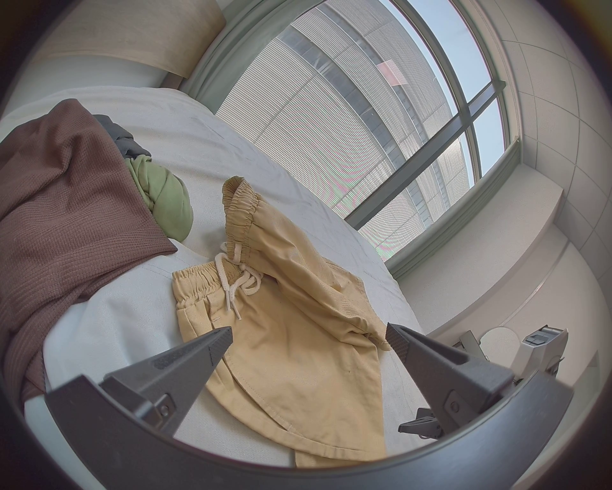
Prompt: What distance separates the surface at (366, 212) from the camera? No need to be exact.
Response: Its depth is about 1384 millimetres.

Prompt: How far away does the surface at (434, 147) sit from the point where this was shot? No need to be exact.
Response: The surface at (434, 147) sits about 1071 millimetres away.

Prompt: What depth would a depth sensor at the camera report for the surface at (258, 151)? No need to be exact.
Response: Looks like 785 millimetres.

